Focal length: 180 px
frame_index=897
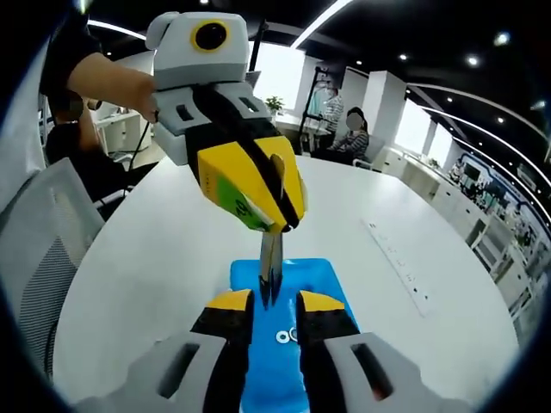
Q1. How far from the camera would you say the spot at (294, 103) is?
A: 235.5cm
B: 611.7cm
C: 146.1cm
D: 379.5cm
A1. D: 379.5cm

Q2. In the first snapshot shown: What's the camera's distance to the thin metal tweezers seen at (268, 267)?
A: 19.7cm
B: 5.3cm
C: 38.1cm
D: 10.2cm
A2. D: 10.2cm

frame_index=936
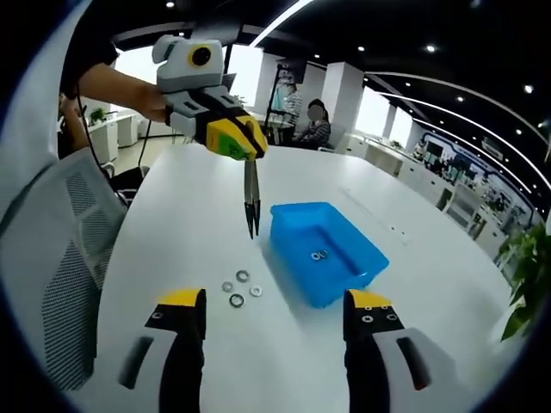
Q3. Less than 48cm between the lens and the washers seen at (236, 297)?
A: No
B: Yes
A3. B: Yes

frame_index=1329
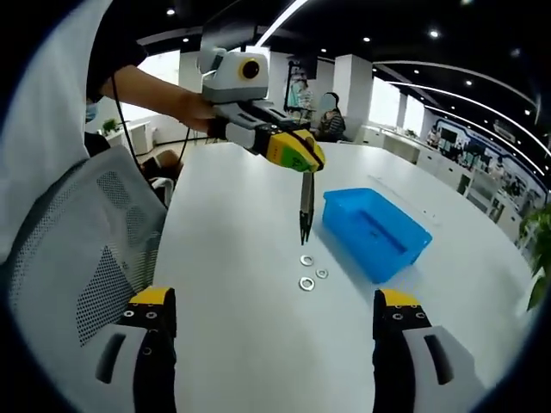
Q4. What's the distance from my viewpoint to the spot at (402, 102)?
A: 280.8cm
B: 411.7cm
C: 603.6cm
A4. B: 411.7cm

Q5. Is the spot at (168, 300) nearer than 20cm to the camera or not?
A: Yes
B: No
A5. A: Yes

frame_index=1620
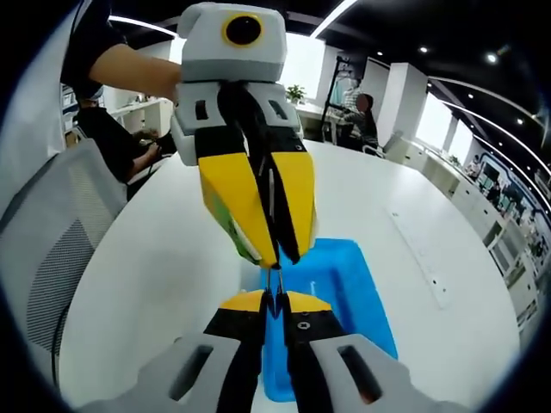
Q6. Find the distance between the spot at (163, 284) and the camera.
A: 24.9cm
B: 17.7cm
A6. B: 17.7cm

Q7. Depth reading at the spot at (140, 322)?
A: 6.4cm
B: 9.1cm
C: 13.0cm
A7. C: 13.0cm

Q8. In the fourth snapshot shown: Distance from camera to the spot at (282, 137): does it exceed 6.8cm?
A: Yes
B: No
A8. A: Yes

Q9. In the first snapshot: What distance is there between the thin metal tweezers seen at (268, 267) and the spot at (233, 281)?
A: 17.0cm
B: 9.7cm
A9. B: 9.7cm

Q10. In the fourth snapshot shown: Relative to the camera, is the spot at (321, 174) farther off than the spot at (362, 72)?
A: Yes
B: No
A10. B: No

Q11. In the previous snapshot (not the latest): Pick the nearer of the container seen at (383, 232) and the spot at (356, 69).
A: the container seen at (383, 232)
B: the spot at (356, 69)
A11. A: the container seen at (383, 232)

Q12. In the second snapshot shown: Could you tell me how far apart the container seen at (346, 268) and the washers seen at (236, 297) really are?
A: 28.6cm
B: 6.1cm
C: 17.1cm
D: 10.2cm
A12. C: 17.1cm

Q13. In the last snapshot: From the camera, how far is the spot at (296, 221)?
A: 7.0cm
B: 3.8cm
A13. A: 7.0cm

